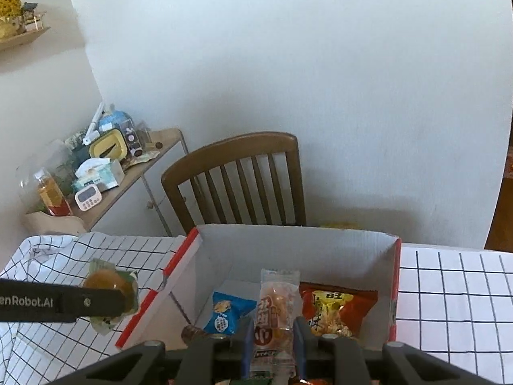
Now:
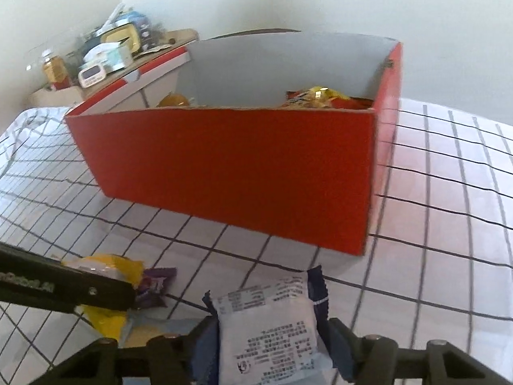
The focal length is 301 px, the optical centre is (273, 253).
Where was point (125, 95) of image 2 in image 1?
[159, 304]
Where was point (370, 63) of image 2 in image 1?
[373, 255]
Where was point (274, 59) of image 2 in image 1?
[286, 249]
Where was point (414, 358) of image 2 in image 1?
on the gripper
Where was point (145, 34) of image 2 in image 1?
[131, 138]
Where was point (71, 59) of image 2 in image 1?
[61, 172]
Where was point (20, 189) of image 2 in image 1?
[54, 347]
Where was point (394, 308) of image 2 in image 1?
out of view
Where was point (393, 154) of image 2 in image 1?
[393, 334]
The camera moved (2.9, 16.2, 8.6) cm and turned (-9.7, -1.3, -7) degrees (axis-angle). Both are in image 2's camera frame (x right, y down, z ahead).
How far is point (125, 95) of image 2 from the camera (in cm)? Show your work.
Same point in image 1: (159, 304)
Lens distortion: too large to triangulate
Estimated depth ≈ 27.2 cm
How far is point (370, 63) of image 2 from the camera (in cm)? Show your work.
Same point in image 1: (373, 255)
Lens distortion: too large to triangulate
Estimated depth ≈ 26.5 cm
